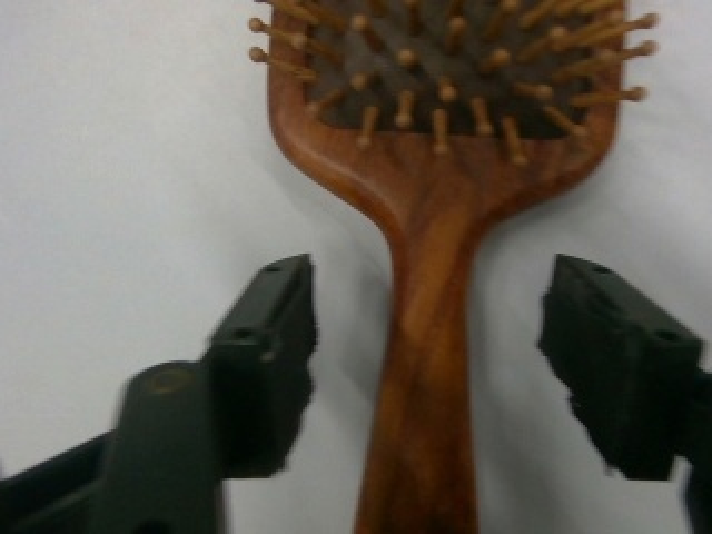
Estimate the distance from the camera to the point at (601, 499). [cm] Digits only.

11.6

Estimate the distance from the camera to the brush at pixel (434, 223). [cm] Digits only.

9.8

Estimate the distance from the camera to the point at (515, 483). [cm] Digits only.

11.8

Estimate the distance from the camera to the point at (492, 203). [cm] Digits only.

9.1

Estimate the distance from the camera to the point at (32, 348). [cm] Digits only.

12.8

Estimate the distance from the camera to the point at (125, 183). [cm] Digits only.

12.9

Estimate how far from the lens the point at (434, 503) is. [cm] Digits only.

8.5

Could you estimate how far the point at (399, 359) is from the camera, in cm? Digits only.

9.1

